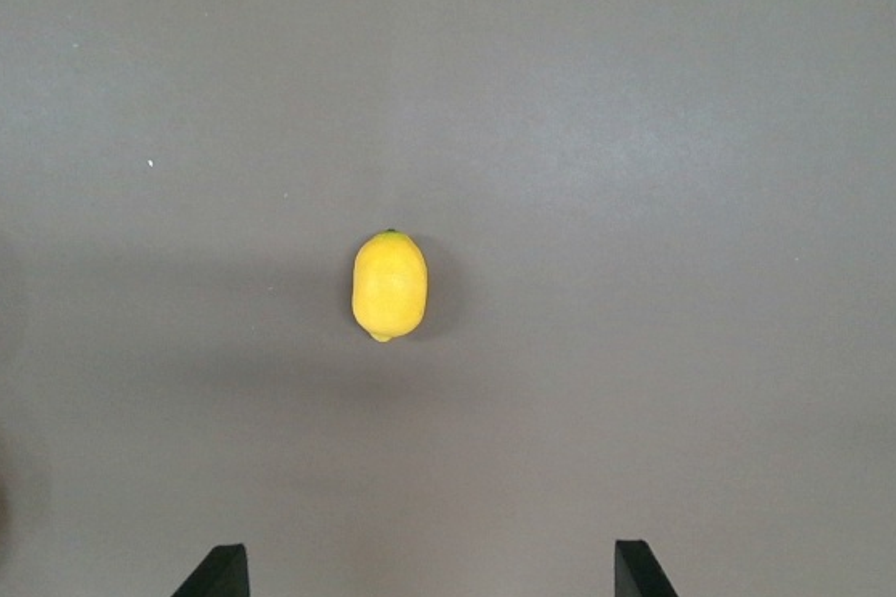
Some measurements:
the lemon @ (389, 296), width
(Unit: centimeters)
5.9 cm

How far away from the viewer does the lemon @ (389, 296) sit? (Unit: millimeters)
500 mm

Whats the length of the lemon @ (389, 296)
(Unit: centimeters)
9.0 cm

